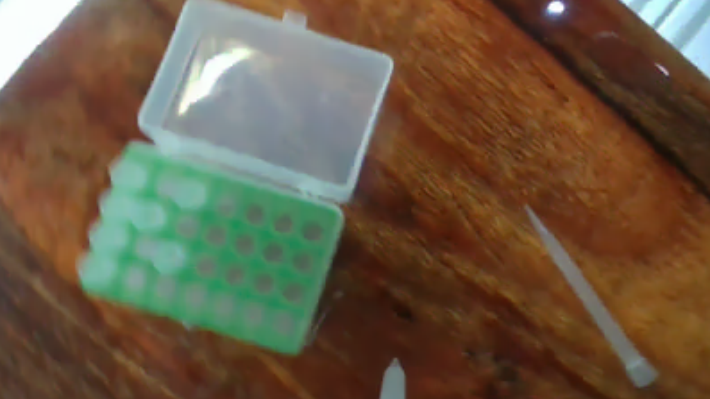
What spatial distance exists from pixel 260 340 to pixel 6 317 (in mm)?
236

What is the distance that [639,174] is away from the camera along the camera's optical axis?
1.873 feet

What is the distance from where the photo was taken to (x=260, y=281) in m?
0.446

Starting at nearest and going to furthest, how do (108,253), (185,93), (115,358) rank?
(108,253)
(185,93)
(115,358)

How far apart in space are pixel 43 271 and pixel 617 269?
0.409m

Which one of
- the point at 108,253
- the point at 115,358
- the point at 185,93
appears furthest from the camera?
the point at 115,358

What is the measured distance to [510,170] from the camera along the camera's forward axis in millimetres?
575

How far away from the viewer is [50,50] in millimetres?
591

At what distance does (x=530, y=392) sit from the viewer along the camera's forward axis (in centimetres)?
56.9

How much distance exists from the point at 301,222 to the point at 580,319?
0.240 meters

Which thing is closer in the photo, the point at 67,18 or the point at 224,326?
the point at 224,326

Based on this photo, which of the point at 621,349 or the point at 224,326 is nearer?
the point at 224,326

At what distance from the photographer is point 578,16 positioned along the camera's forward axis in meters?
0.576

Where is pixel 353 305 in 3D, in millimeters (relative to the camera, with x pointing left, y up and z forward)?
(1, -76, 577)

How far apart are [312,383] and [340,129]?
0.188 meters

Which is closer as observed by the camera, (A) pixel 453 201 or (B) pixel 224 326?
(B) pixel 224 326

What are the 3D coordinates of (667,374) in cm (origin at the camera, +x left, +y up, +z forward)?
(-22.4, -12.5, 56.5)

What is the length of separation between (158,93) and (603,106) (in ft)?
1.005

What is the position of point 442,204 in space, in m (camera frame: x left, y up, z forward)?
(-0.063, -0.004, 0.576)

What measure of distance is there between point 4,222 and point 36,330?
79 mm

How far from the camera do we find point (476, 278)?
574mm

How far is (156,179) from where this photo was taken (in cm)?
44.3

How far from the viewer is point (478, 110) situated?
577 mm
